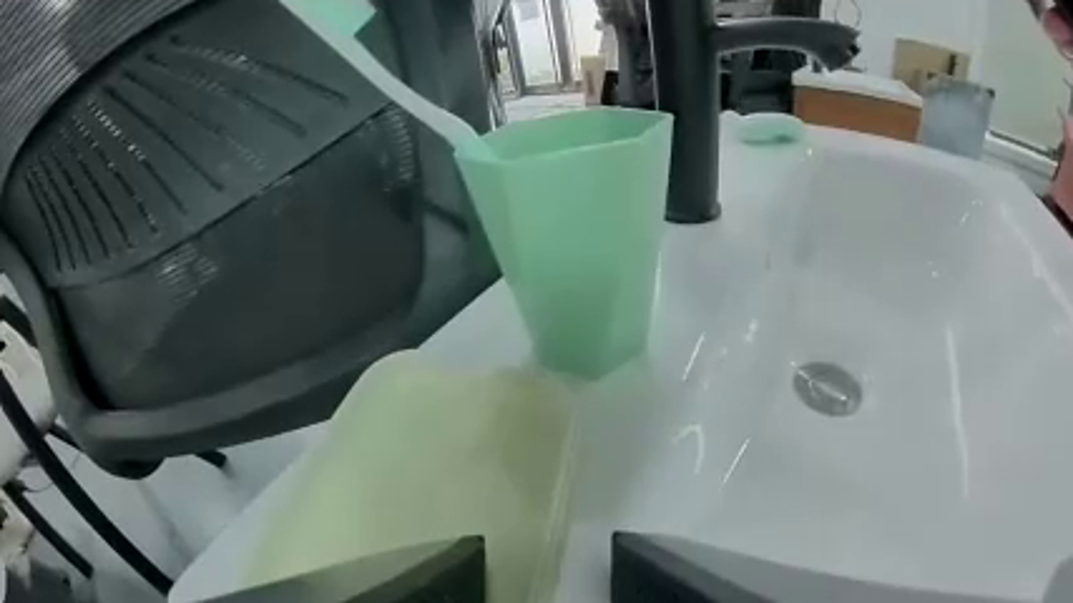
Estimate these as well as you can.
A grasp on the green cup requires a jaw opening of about 2.2 inches.
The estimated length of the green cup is 4.0 inches.
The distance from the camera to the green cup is 4.0 inches.
